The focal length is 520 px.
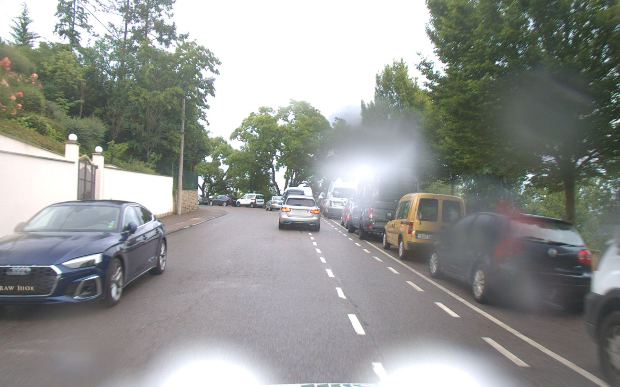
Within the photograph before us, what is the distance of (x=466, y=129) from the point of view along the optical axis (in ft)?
40.3

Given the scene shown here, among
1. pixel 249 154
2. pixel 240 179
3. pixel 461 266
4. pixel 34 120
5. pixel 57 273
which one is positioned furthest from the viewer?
pixel 240 179

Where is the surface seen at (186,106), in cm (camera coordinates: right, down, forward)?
(-838, -524, 3408)

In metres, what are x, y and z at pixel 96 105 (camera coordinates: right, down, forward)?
(-13.79, -5.10, 32.95)

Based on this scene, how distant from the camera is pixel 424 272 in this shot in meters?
11.6

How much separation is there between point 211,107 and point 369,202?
751 inches

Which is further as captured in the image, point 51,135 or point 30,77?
point 30,77

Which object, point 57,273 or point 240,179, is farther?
point 240,179

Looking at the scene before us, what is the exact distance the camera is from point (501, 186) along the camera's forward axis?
2574 cm

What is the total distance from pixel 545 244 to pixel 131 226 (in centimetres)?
611

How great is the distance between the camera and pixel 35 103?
76.0 feet

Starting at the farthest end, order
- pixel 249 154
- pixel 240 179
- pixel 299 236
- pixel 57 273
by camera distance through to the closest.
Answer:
1. pixel 240 179
2. pixel 249 154
3. pixel 299 236
4. pixel 57 273

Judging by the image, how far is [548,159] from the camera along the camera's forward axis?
1178cm

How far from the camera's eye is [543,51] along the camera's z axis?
9.09 metres

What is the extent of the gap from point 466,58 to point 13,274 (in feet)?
27.5

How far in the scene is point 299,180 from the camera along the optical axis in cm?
7269

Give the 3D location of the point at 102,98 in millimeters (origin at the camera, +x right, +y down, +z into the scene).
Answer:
(-13534, -5600, 33183)

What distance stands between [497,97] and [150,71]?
88.6 ft

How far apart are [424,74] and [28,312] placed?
30.3 feet

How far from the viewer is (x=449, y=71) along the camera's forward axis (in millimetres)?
12547

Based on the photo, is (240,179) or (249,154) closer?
(249,154)

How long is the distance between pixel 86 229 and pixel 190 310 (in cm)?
221

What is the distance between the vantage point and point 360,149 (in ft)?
87.4
